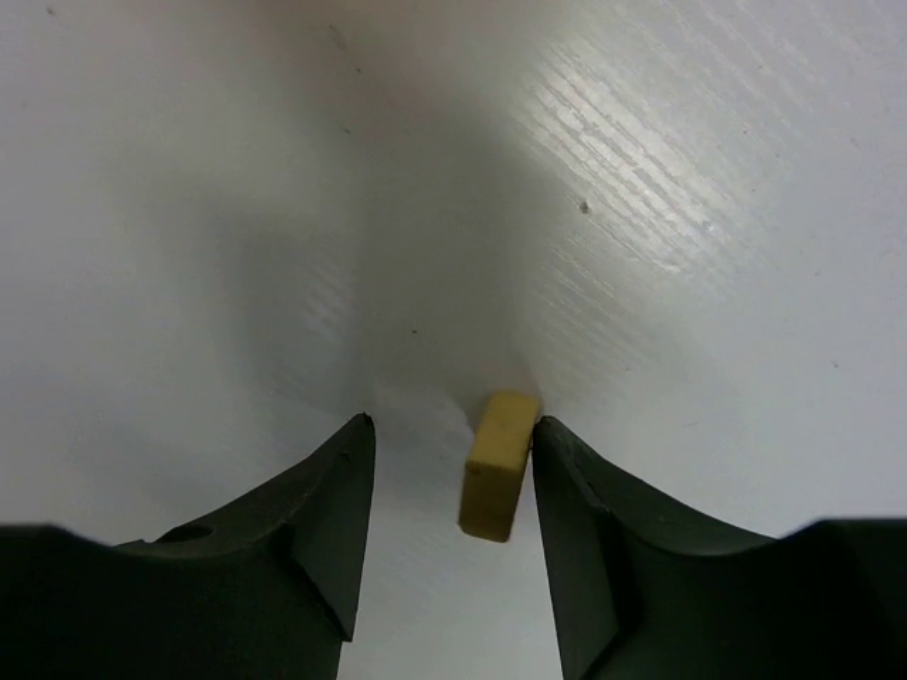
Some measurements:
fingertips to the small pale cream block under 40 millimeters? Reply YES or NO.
YES
